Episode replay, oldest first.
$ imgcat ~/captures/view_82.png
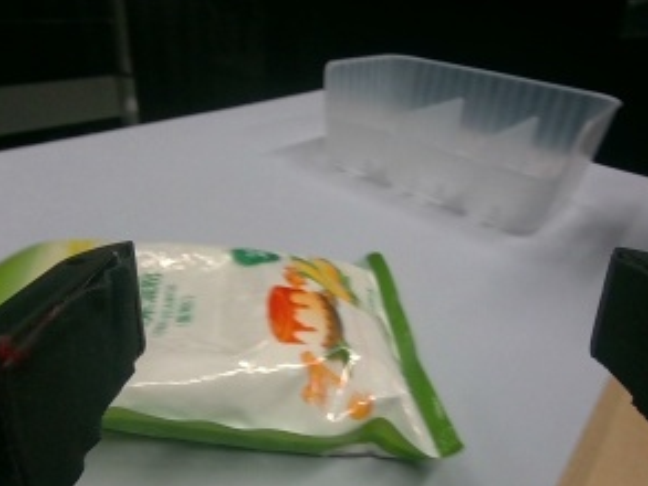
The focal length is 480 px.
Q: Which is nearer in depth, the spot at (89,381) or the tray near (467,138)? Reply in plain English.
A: Between the spot at (89,381) and the tray near (467,138), the lens is nearest to the spot at (89,381).
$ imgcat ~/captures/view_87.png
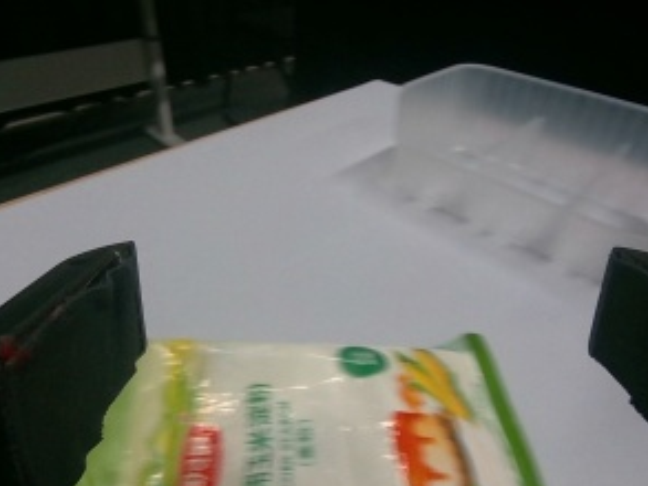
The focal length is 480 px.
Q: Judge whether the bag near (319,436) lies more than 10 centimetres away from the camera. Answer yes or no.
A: Yes
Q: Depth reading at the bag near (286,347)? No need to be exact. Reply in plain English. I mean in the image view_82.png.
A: Looking through the camera, the bag near (286,347) is about 19 centimetres away.
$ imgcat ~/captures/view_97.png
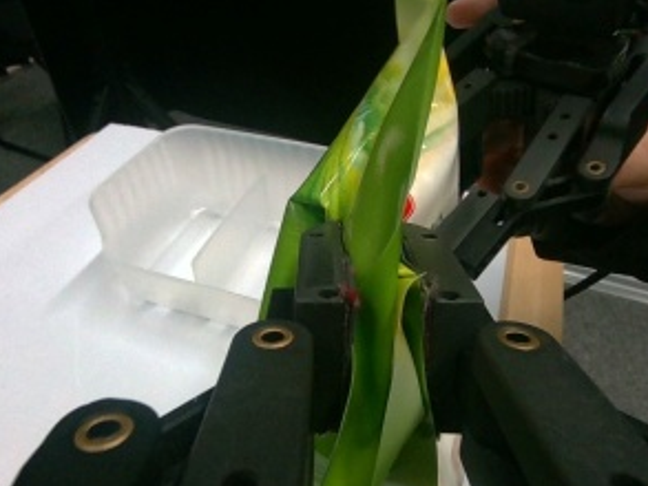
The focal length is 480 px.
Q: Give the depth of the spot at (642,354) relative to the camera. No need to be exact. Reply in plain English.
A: The distance between the lens and the spot at (642,354) is 114 centimetres.
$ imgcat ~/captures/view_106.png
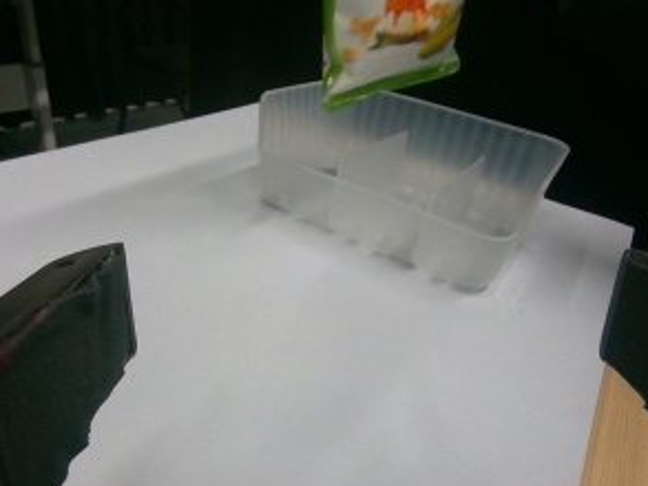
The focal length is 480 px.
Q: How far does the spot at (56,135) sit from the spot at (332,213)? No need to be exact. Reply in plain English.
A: A string stretched from the spot at (332,213) to the spot at (56,135) would measure 217 centimetres.
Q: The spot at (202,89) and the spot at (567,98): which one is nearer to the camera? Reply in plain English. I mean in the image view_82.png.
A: Of the spot at (202,89) and the spot at (567,98), the lower depth value goes to the spot at (567,98).
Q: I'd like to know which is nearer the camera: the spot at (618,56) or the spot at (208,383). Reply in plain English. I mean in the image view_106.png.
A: Of the spot at (618,56) and the spot at (208,383), the lower depth value goes to the spot at (208,383).
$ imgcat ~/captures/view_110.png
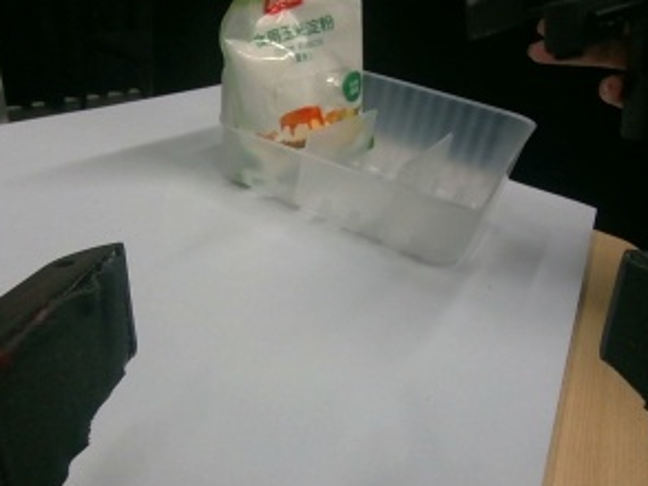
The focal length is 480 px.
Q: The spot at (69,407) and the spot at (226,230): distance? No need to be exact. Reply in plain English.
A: Straight-line distance, the spot at (69,407) to the spot at (226,230): 28 centimetres.
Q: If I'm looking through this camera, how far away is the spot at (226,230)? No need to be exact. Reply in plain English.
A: Relative to the camera, the spot at (226,230) sits at a depth of 35 centimetres.
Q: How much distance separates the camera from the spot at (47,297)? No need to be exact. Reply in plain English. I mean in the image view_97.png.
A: The spot at (47,297) appears at a camera distance of 40 centimetres.
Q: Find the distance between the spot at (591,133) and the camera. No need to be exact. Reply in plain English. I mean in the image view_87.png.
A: The spot at (591,133) lies at roughly 43 centimetres from the camera.
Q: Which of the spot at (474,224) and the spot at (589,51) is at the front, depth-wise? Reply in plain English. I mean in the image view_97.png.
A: Between the spot at (474,224) and the spot at (589,51), the one more in the foreground is the spot at (474,224).
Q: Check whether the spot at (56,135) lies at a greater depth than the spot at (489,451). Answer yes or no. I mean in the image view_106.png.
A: Yes
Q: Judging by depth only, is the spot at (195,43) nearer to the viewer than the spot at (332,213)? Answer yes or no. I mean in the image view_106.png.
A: No
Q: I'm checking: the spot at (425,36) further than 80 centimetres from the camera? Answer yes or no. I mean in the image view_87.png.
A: Yes
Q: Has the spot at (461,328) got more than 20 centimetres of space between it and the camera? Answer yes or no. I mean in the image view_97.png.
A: No
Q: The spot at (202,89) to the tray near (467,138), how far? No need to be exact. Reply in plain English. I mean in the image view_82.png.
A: In the real scene, the spot at (202,89) and the tray near (467,138) are separated by 233 centimetres, point to point.
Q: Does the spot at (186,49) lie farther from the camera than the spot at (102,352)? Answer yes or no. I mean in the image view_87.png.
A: Yes
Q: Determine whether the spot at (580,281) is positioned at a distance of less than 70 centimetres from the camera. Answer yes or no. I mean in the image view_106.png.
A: Yes
